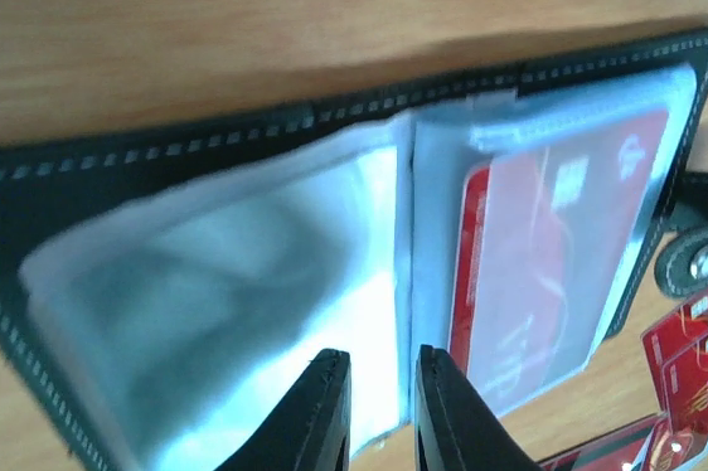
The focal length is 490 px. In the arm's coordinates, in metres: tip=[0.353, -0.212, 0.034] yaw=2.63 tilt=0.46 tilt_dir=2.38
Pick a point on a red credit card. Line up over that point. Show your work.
Red credit card: at (693, 317)
Spot straight below the gripper: (353, 320)
Error right in the image ≈ 0.145 m
Error up in the image ≈ -0.063 m
Image right, in the arm's axes = (cos(yaw), sin(yaw)) = (cos(2.63), sin(2.63)) = (-0.872, 0.490)
Image up, in the arm's axes = (-sin(yaw), cos(yaw)) = (-0.490, -0.872)
Move = error right × image right + error up × image up = 0.145 × (-0.872, 0.490) + (-0.063) × (-0.490, -0.872) = (-0.096, 0.126) m
New position = tip + move = (0.353, -0.212) + (-0.096, 0.126) = (0.257, -0.086) m
Distance to move = √((-0.096)² + 0.126²) = 0.158 m
Lined up to begin with (within 0.02 m)? 0.158 ≥ 0.02, so no
